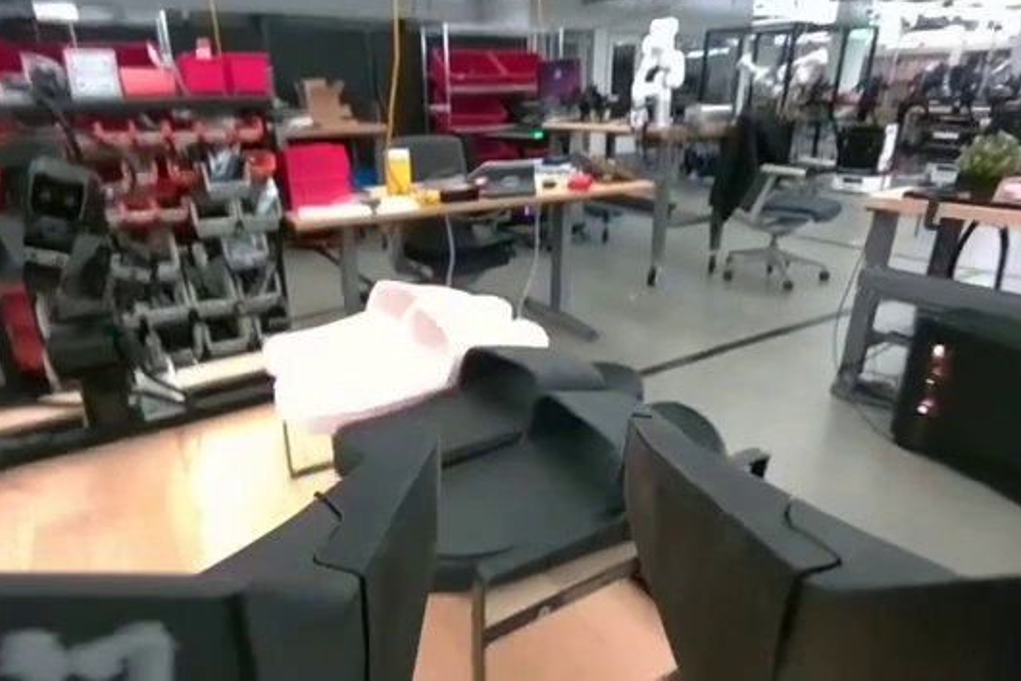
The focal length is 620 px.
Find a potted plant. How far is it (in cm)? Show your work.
Location: (991, 160)
Opposite edges: (969, 143), (1003, 180)
Size in the image = sqrt((1003 - 969)**2 + (180 - 143)**2) = 50 px
Real size ~ 16.6 cm
Distance from the camera = focal length * real size / size in the image = 620 * 16.6 / 50 = 205.8 cm
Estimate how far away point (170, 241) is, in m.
2.22
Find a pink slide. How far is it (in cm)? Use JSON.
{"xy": [379, 374], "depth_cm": 49.9}
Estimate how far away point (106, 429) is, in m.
0.74
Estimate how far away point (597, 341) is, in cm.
316.2
